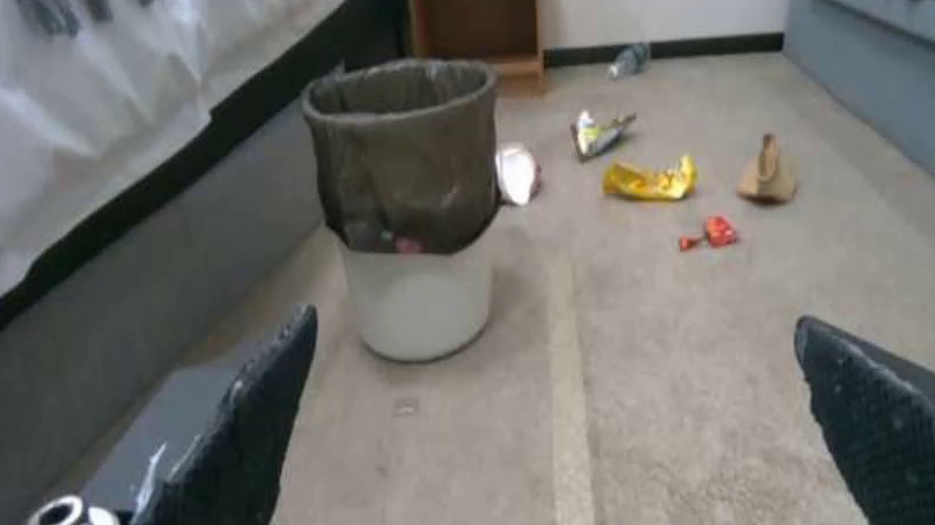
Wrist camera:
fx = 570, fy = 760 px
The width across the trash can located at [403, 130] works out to 22.1 centimetres.
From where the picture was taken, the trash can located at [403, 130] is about 62.7 centimetres away.
